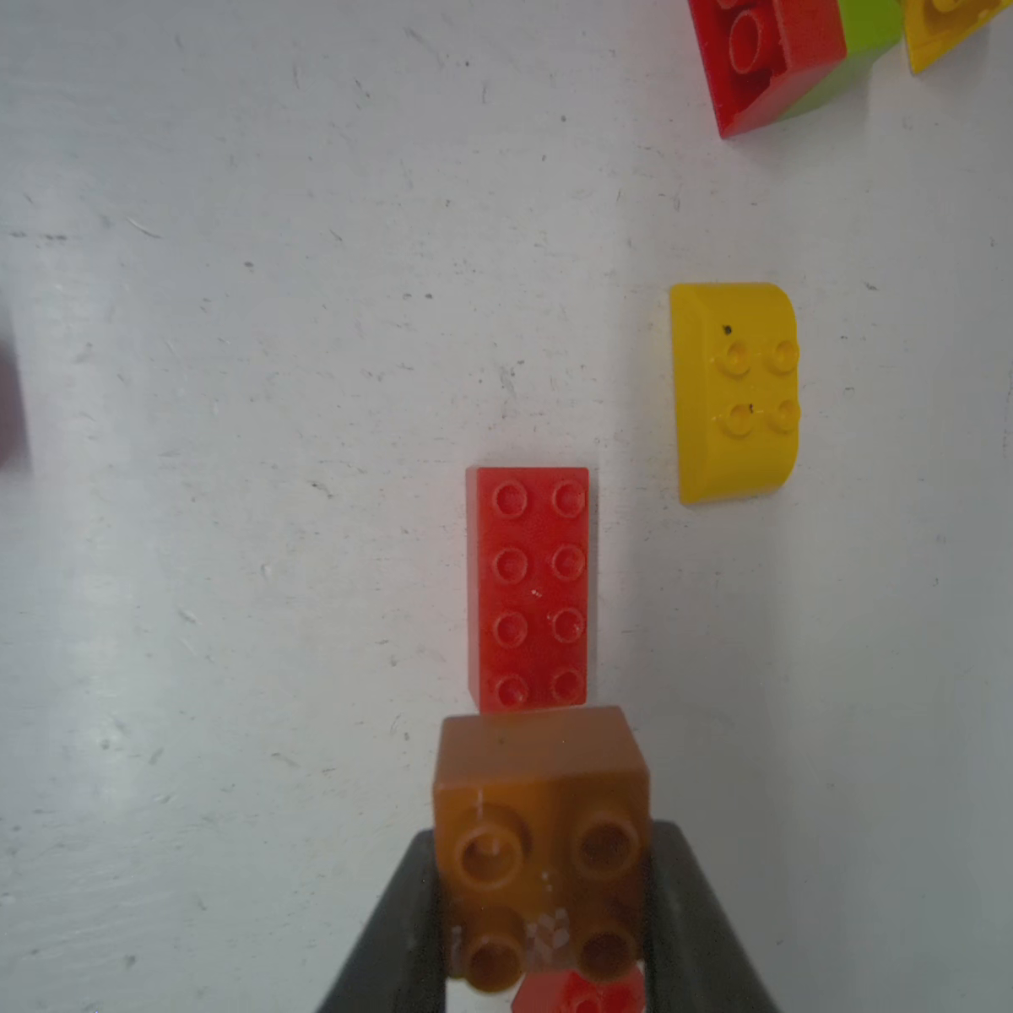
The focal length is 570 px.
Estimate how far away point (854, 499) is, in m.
0.212
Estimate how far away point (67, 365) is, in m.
0.140
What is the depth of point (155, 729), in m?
0.153
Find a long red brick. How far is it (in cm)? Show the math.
Pixel: (532, 588)
Edges: (476, 590), (589, 590)
Size in pixels = 589 − 476 = 113 px
Actual size ≈ 3.0 cm
Depth = focal length × actual size / size in pixels = 570 × 3.0 / 113 = 15.1 cm
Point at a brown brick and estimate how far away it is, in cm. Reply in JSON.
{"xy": [539, 790], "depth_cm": 8.0}
